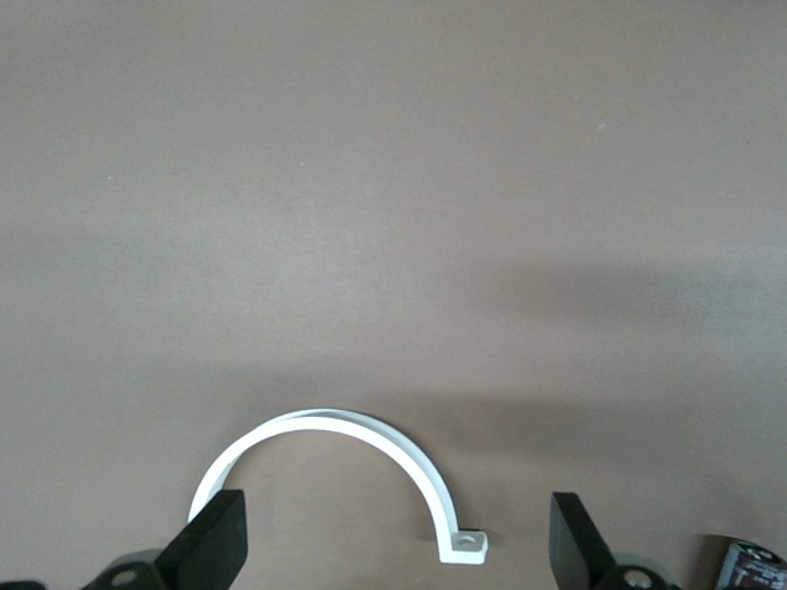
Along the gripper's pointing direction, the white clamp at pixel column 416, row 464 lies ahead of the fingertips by 13.0cm.
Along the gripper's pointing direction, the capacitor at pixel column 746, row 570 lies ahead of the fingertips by 11.5cm.
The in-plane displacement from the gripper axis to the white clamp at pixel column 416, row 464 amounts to 0.2cm right and 2.9cm down.
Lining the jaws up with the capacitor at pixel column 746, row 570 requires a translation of 18.7cm right and 8.6cm down.
